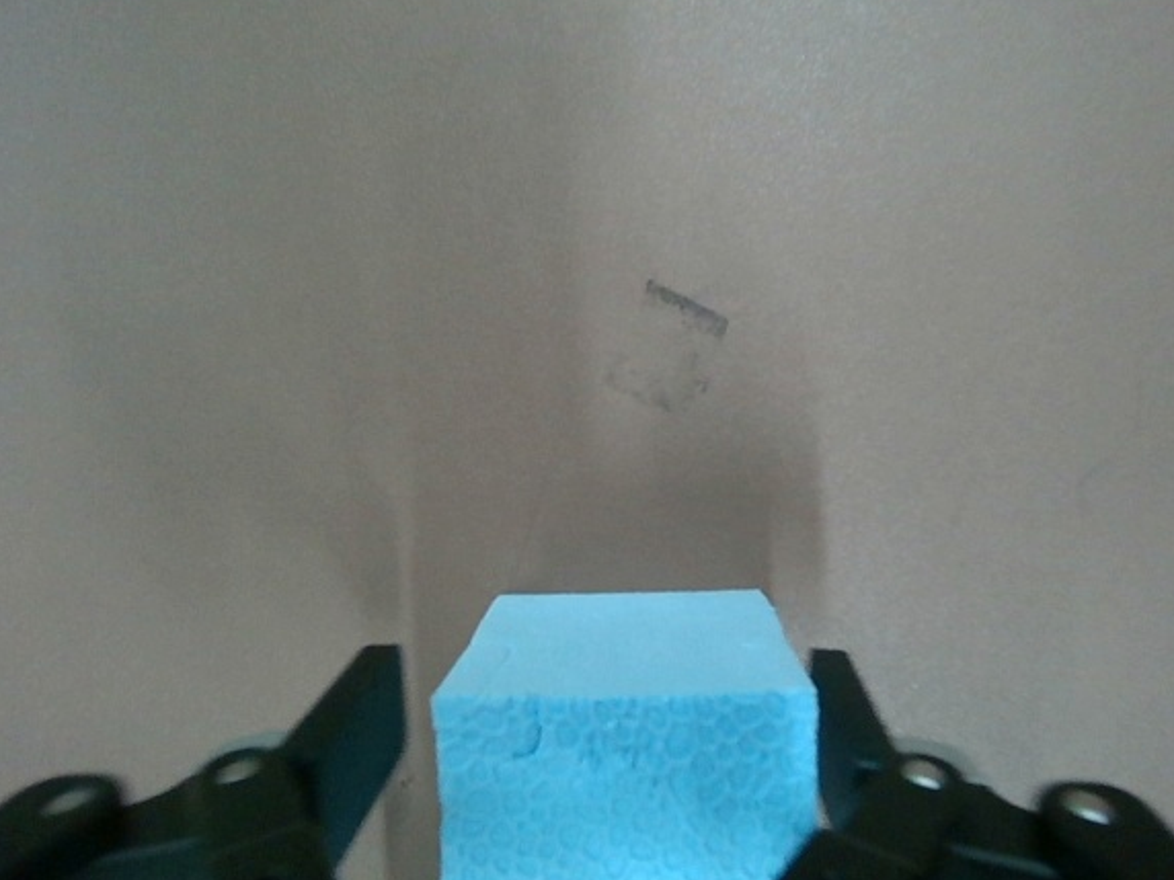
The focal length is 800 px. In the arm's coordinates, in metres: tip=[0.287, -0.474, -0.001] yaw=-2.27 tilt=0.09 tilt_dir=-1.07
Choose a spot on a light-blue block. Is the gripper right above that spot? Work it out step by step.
Light-blue block: pixel (629, 737)
Going straight down, the gripper lands at: (605, 709)
Offset right in the image ≈ 0.005 m
Offset up in the image ≈ 0.014 m, after correcting for the viewing angle (in raw pixels, the point is below the landing spot)
Image right, in the arm's axes = (cos(yaw), sin(yaw)) = (cos(-2.27), sin(-2.27)) = (-0.644, -0.765)
Image up, in the arm's axes = (-sin(yaw), cos(yaw)) = (0.765, -0.644)
Move = offset right · image right + offset up · image up = 0.005 · (-0.644, -0.765) + 0.014 · (0.765, -0.644) = (0.007, -0.013) m
Goal = tip + move = (0.287, -0.474) + (0.007, -0.013) = (0.294, -0.487) m
Length of the move = √(0.007² + (-0.013)²) = 0.015 m
Lined up (within 0.02 m)? 0.015 < 0.02, so yes
